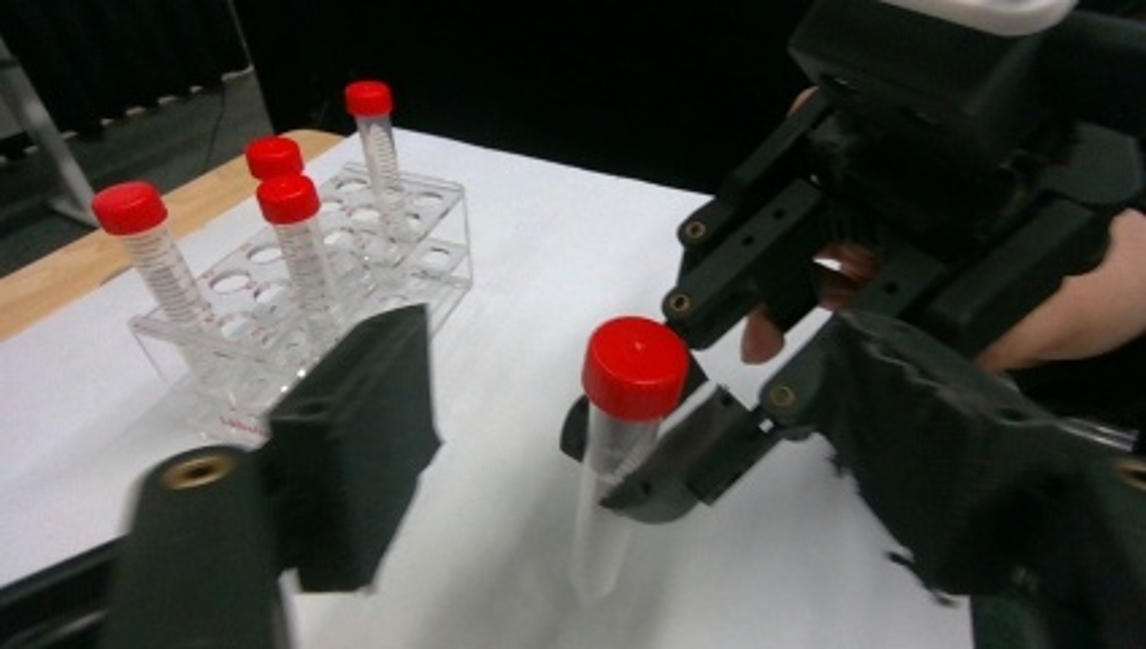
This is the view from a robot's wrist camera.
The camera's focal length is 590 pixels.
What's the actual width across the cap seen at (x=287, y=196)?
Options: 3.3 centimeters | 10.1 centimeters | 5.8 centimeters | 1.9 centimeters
1.9 centimeters
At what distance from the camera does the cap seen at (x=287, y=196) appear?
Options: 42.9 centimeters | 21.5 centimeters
21.5 centimeters
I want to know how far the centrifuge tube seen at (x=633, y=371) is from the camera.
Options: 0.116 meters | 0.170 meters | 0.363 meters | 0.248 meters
0.116 meters
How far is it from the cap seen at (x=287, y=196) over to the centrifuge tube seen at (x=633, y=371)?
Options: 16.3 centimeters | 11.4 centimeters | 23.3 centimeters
16.3 centimeters
